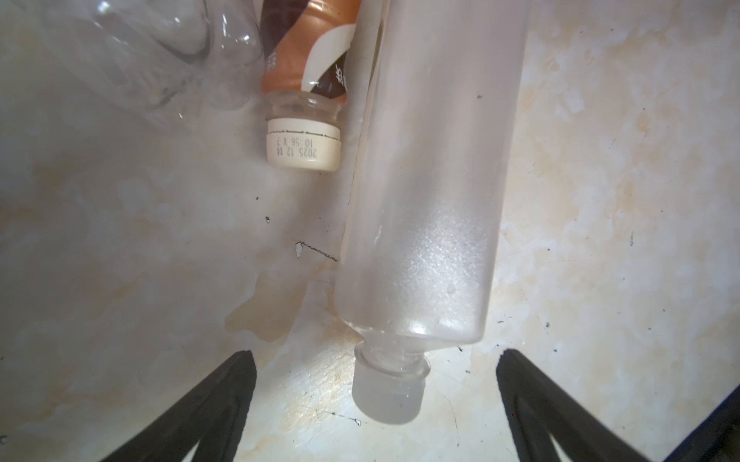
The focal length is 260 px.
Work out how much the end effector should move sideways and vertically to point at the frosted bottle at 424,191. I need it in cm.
1.8 to the right, then 5.7 up
